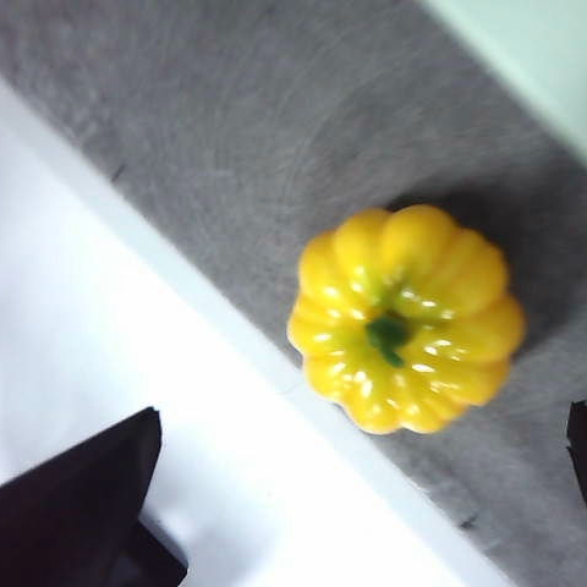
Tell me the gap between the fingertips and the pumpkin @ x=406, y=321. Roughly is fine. Estimated at 6 cm.
